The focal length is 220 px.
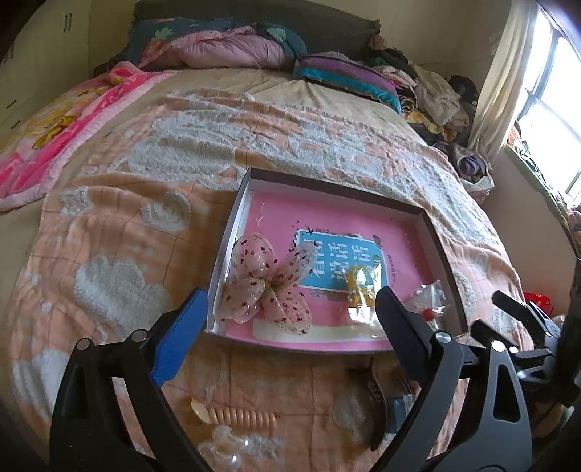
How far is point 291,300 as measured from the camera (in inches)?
8.06

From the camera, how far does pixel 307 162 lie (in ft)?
1.331

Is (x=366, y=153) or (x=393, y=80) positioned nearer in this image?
(x=366, y=153)

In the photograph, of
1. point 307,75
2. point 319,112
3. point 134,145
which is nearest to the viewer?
point 134,145

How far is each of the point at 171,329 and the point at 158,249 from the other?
186 mm

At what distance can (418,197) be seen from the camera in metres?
0.426

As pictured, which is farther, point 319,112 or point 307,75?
point 307,75

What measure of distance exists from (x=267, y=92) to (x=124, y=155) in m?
0.547

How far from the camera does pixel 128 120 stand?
0.409 metres

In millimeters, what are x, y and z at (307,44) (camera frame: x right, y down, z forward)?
(140, -1495, 1328)

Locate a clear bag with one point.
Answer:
(429, 312)

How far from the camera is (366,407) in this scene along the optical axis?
0.544 ft

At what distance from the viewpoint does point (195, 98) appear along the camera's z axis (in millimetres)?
522

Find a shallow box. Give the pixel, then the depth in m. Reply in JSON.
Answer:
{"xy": [438, 249], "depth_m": 0.294}

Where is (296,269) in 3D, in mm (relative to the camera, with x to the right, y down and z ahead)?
(6, 37, 218)

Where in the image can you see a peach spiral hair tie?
(240, 418)

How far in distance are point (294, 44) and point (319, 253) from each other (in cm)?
120.1

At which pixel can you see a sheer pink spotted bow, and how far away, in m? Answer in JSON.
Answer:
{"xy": [269, 283], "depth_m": 0.211}

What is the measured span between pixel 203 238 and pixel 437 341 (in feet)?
0.805

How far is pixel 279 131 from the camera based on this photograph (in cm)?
46.3

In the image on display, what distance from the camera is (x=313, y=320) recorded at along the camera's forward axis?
216 mm
